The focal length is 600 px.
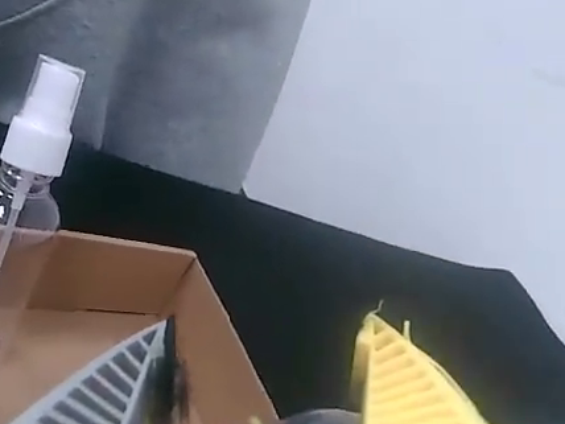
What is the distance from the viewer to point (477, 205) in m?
0.797

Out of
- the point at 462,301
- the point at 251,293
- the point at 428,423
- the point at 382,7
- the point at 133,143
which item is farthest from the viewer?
the point at 382,7

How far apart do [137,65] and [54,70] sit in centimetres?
26.5

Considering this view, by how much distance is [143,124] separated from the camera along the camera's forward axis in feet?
1.789

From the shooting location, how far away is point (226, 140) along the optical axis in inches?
24.47

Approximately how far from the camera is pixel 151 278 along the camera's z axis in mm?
377

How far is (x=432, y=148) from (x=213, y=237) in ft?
1.348

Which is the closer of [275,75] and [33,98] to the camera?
[33,98]

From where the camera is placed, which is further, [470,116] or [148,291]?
[470,116]

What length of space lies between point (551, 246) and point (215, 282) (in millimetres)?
489

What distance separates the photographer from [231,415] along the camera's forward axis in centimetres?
32.8

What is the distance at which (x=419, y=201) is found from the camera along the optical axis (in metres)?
0.827

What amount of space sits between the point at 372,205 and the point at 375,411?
76.2cm

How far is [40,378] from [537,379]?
486 millimetres

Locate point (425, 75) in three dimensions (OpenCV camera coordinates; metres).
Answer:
(0.183, -0.174, 0.794)

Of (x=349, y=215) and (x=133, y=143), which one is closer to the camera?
(x=133, y=143)

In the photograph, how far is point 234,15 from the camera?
1.709ft

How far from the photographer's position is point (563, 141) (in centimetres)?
74.0

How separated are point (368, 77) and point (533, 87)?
20.2 cm

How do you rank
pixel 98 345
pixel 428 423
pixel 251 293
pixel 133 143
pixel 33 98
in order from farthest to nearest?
pixel 133 143
pixel 251 293
pixel 98 345
pixel 33 98
pixel 428 423

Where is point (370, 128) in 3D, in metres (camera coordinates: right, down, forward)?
(0.120, -0.114, 0.837)

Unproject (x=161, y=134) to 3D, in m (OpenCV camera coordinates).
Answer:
(-0.114, -0.074, 0.563)

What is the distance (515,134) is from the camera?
761mm
